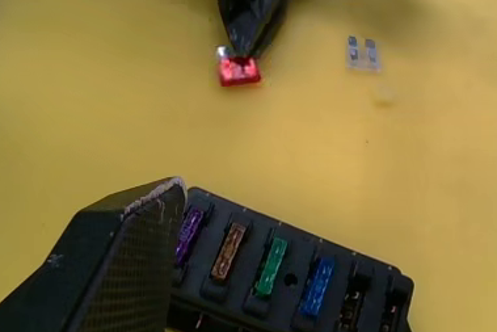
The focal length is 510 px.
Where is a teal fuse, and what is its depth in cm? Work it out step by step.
Location: (279, 247)
Edge pixels: (261, 297), (280, 239)
Size in pixels = sqrt((280 - 261)**2 + (297 - 239)**2) = 61 px
Real size ~ 2.1 cm
Depth = focal length * real size / size in pixels = 510 * 2.1 / 61 = 17.6 cm
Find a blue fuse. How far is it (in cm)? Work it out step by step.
Location: (311, 303)
Edge pixels: (307, 316), (327, 257)
Size in pixels = sqrt((327 - 307)**2 + (316 - 257)**2) = 62 px
Real size ~ 2.2 cm
Depth = focal length * real size / size in pixels = 510 * 2.2 / 62 = 18.1 cm
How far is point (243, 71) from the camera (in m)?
0.22
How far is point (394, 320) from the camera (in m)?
0.18
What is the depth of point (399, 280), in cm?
18.9
